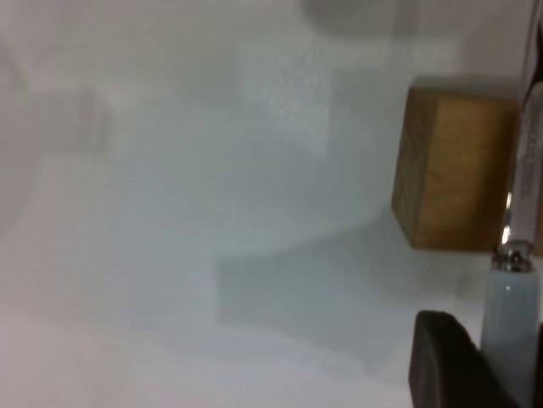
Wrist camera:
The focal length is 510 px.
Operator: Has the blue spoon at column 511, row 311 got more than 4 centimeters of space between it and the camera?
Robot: Yes.
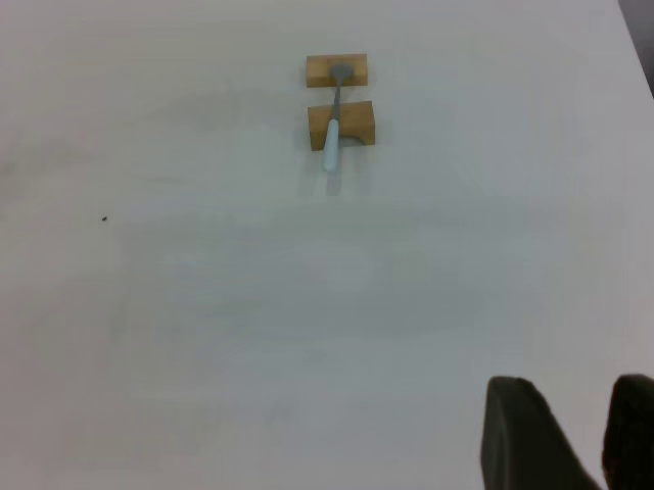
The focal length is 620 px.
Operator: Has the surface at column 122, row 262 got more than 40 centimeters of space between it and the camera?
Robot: Yes.
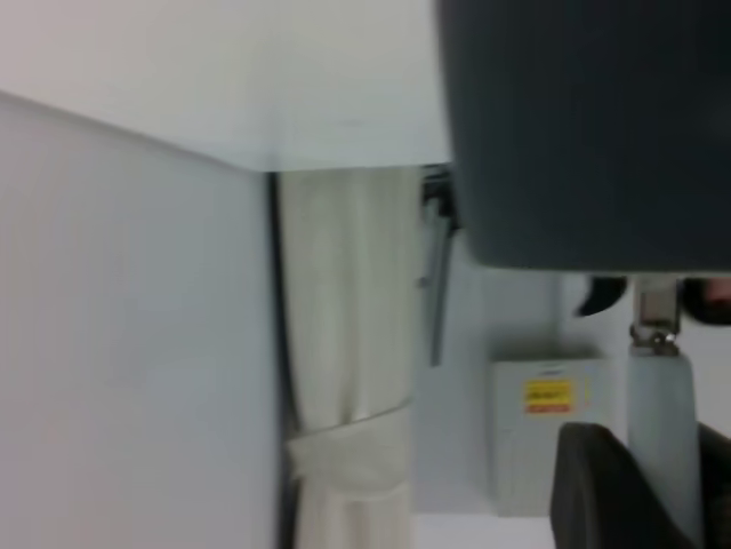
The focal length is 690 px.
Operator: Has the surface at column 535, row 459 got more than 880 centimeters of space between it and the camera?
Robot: No.
